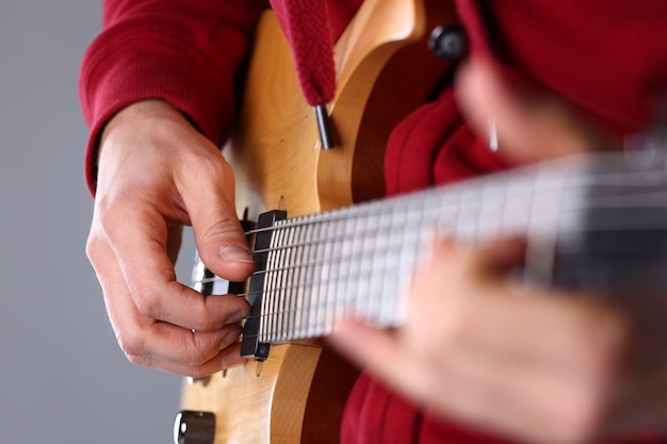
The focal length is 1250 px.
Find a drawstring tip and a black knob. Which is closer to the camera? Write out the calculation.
Drawstring tip: at (324, 126), depth ≈ 64.7 cm
Black knob: at (449, 42), depth ≈ 57.6 cm
Comparison: 57.6 < 64.7
Closer to the camera: black knob
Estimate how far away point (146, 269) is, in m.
0.67
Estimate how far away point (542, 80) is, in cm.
50.6
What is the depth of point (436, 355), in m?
0.45
